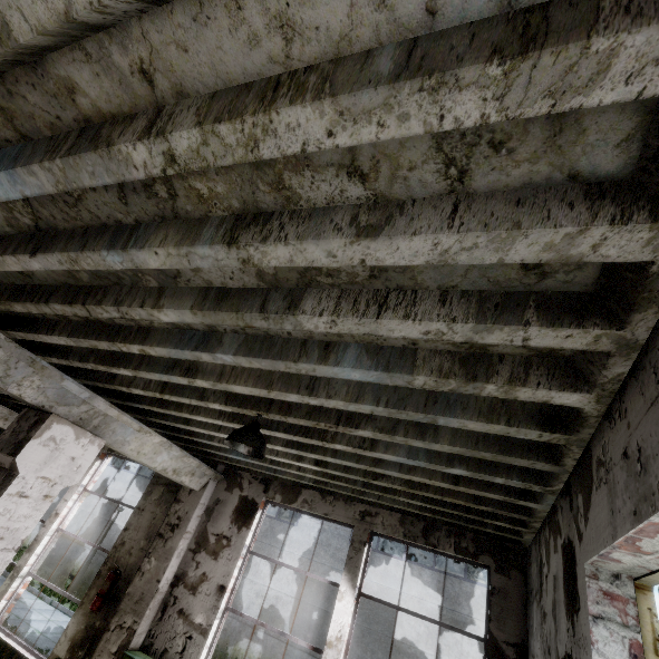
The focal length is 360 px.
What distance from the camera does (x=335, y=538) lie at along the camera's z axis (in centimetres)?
1477

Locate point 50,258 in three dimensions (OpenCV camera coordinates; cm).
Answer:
(-187, -48, 244)

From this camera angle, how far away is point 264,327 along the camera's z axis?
229 centimetres

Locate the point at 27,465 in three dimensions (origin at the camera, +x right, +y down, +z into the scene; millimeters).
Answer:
(-3306, 1490, 4005)

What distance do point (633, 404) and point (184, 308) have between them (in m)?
2.52

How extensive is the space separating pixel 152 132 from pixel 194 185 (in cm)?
35

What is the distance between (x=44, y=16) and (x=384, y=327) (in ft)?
5.68

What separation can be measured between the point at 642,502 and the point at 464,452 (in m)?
1.55

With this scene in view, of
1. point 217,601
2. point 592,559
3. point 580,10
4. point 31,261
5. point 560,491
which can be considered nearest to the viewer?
point 580,10

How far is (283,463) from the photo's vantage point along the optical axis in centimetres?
548

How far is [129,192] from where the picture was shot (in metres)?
1.93

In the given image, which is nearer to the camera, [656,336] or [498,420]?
[656,336]

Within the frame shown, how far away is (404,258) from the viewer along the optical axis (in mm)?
1482

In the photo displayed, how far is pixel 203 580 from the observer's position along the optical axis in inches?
228

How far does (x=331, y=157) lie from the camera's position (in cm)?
141

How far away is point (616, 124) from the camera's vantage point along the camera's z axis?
3.40ft

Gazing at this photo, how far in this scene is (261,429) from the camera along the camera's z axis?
417 centimetres

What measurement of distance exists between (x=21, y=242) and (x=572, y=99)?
329 cm

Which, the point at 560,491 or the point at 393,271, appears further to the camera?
the point at 560,491

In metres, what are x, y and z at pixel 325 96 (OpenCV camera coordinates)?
(-0.01, -0.71, 1.09)

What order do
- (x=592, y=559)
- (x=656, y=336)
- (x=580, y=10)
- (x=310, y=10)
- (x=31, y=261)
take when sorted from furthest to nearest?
(x=31, y=261)
(x=592, y=559)
(x=656, y=336)
(x=310, y=10)
(x=580, y=10)

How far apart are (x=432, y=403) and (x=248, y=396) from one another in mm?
2012

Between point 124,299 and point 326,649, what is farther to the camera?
point 326,649
